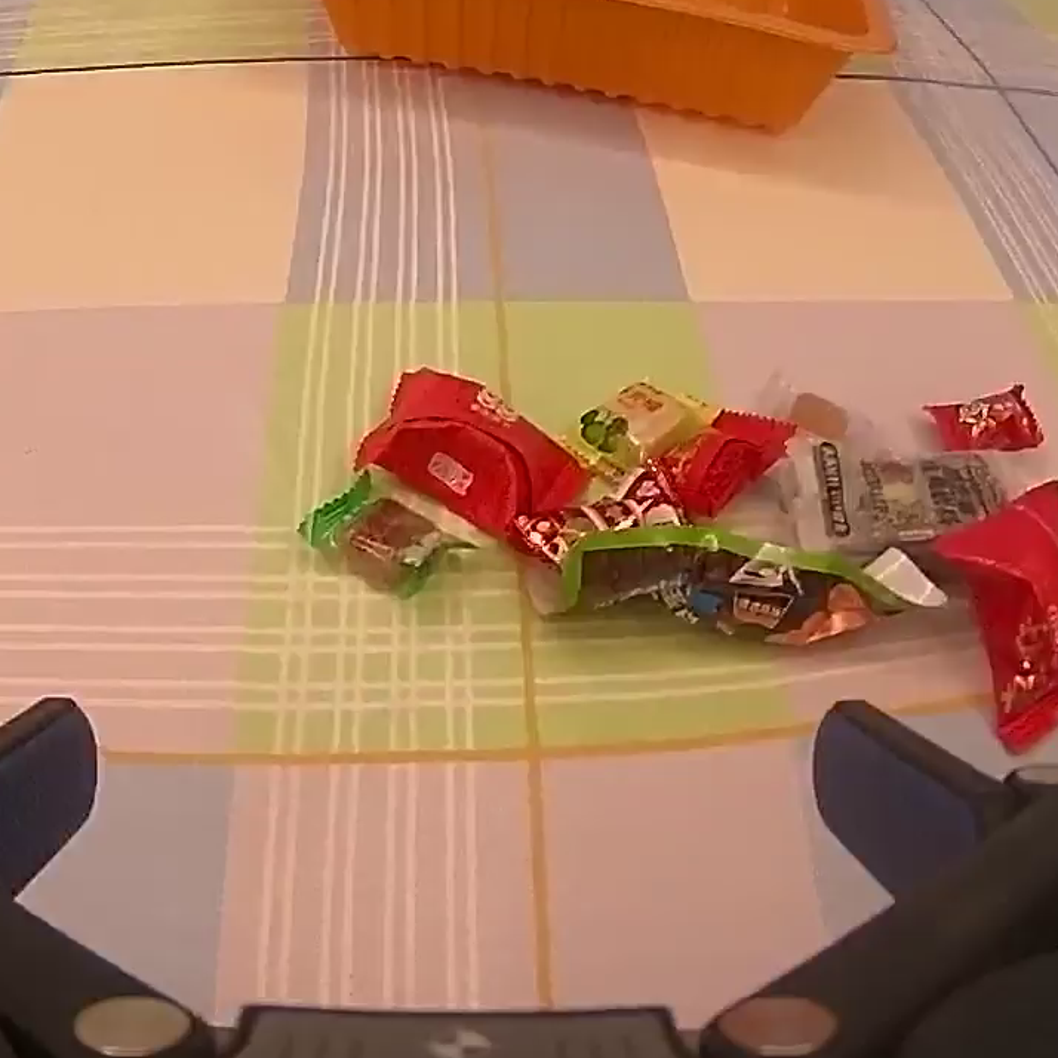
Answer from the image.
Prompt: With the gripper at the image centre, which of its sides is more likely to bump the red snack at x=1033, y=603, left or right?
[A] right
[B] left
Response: [A] right

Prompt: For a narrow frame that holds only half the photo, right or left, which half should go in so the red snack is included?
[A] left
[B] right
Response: [B] right

